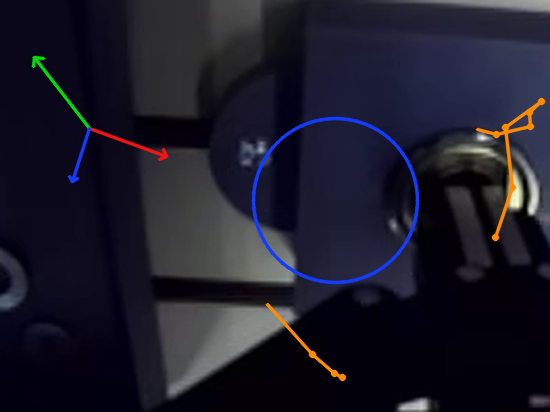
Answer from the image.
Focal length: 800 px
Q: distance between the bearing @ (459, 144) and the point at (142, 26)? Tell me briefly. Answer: About 3.2 inches, straight-line.
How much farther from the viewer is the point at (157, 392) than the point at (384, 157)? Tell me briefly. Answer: The point at (157, 392) is farther by 2.0 inches.
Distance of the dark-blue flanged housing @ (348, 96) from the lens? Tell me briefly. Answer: The dark-blue flanged housing @ (348, 96) sits about 6.6 inches away.
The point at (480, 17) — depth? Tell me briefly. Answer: Approximately 6.8 inches.
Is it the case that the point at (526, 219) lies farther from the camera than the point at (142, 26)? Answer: no
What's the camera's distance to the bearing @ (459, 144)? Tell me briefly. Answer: 6.7 inches, roughly.
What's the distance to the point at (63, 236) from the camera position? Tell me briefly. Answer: I'd say 8.4 inches.
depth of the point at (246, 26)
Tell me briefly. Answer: Depth: 7.4 inches.
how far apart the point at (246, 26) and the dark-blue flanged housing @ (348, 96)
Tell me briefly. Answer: Roughly 1.4 inches.
